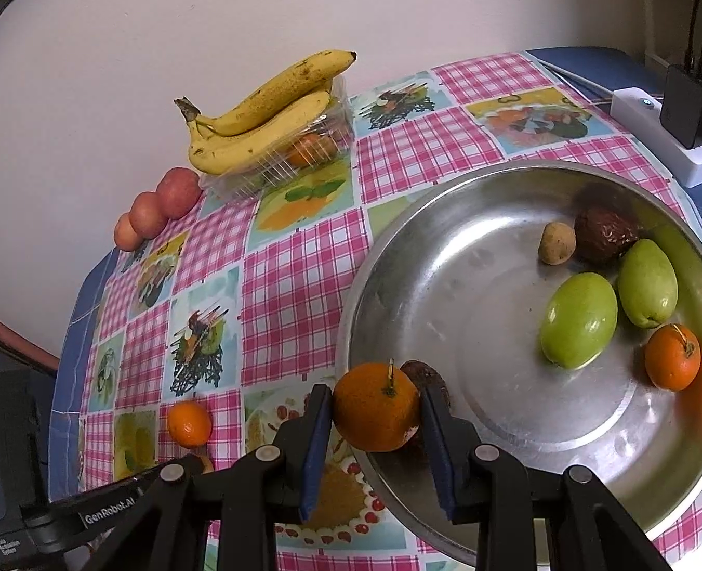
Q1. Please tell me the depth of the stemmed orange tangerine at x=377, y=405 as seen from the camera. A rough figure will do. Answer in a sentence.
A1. It's roughly 0.10 meters from the lens.

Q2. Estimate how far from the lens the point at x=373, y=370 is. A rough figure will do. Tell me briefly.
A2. 0.11 meters, roughly.

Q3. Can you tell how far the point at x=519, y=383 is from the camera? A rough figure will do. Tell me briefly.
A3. 0.15 meters from the camera.

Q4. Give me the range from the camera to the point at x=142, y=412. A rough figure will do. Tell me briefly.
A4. Looks like 0.28 meters.

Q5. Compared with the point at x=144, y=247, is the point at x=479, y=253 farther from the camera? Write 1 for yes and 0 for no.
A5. 0

